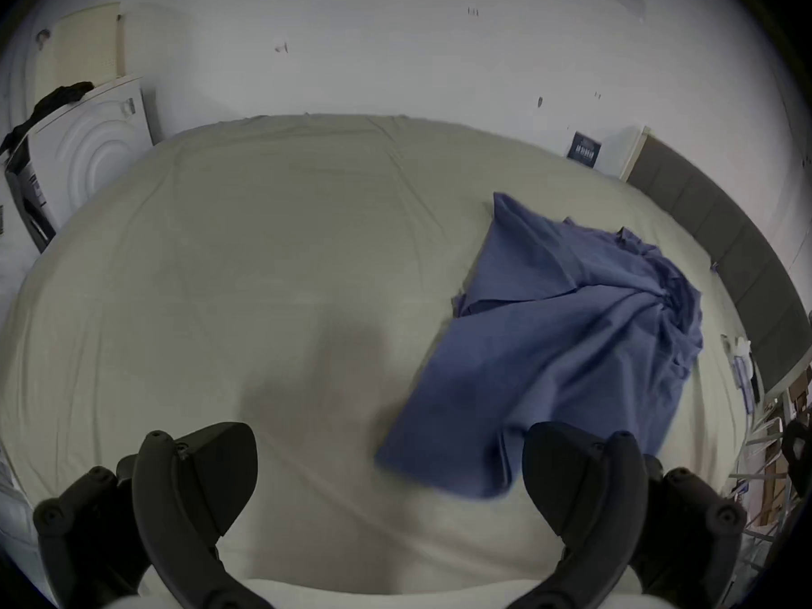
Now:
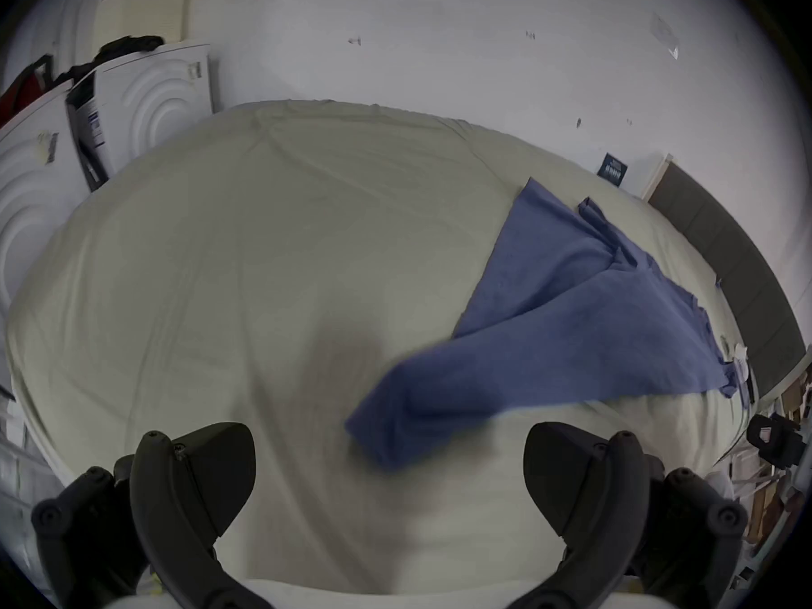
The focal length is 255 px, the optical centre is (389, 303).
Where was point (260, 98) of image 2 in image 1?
[198, 124]
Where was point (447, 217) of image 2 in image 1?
[292, 263]
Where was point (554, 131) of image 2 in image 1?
[512, 114]
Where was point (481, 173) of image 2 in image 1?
[383, 179]
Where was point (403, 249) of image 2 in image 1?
[213, 329]
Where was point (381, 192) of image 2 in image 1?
[227, 242]
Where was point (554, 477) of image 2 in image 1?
on the gripper
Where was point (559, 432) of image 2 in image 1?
on the gripper
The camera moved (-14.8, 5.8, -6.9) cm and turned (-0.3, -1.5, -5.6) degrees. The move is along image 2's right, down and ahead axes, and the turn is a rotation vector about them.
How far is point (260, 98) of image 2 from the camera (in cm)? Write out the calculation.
Match in image 1: (198, 124)
Lens distortion: too large to triangulate
Depth ≈ 78.3 cm
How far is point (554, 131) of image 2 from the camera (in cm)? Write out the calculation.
Match in image 1: (512, 114)
Lens distortion: too large to triangulate
Depth ≈ 79.4 cm
